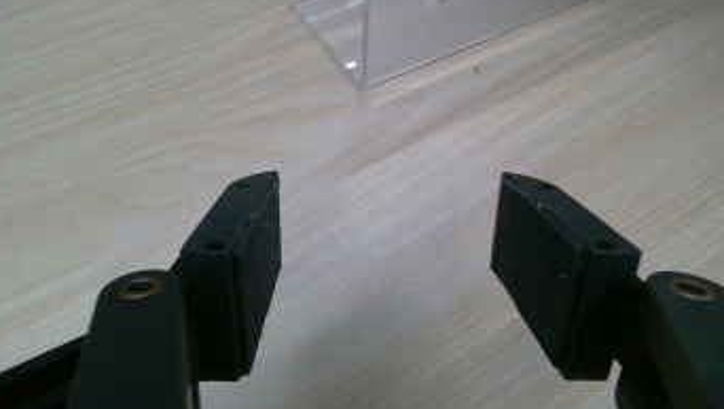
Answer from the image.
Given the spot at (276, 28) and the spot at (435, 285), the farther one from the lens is the spot at (276, 28).
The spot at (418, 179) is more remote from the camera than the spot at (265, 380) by 37 mm.
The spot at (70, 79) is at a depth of 186 mm.
